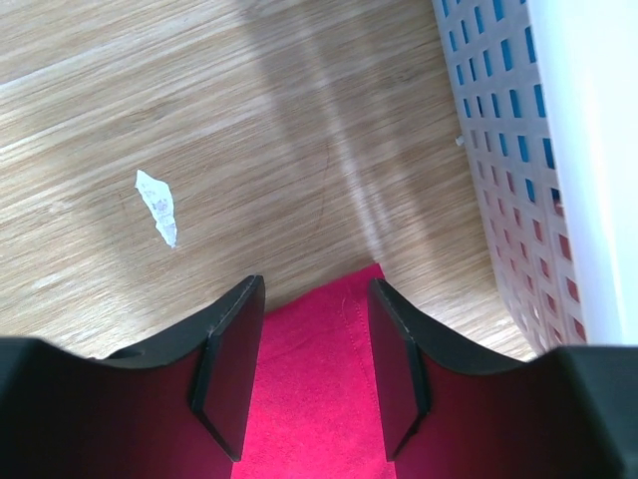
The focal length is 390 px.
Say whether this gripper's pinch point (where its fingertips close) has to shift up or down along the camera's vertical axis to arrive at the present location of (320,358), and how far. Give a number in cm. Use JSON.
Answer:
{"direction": "down", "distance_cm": 3.3}

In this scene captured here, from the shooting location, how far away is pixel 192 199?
5.64 inches

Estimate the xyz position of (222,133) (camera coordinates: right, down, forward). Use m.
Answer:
(-0.035, -0.038, 0.140)

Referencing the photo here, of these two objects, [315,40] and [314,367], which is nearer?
[315,40]

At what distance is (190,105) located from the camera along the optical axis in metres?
0.136

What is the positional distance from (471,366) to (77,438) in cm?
5.6

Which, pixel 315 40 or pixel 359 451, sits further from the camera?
pixel 359 451

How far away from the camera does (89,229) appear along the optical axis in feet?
0.458

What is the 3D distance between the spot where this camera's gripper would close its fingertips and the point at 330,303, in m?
0.015

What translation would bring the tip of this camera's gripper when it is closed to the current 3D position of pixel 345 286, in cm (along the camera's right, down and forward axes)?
(1.3, 0.2, 1.0)

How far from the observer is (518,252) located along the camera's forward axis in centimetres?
12.6

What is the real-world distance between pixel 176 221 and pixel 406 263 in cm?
9.2

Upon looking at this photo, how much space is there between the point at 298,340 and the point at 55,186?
10.6 cm

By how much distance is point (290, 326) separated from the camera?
0.159 m

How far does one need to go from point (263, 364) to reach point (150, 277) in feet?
0.187

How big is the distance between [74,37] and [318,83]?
8.2 centimetres

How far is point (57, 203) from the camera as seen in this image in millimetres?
136

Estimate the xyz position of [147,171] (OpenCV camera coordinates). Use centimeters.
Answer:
(-6.2, -2.4, 13.9)

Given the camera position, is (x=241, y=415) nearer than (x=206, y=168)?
Yes

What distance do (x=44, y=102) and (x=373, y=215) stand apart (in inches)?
4.79

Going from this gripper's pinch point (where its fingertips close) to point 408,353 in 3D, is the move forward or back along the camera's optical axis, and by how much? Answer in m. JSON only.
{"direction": "back", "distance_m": 0.071}

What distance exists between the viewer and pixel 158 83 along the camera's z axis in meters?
0.133

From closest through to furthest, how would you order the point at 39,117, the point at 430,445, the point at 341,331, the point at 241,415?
the point at 430,445 → the point at 241,415 → the point at 39,117 → the point at 341,331

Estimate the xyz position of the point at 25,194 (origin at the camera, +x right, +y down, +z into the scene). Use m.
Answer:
(-0.102, -0.016, 0.134)

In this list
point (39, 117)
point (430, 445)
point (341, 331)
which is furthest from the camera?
point (341, 331)

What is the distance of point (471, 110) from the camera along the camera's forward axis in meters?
0.134

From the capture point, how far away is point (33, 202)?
0.135 m
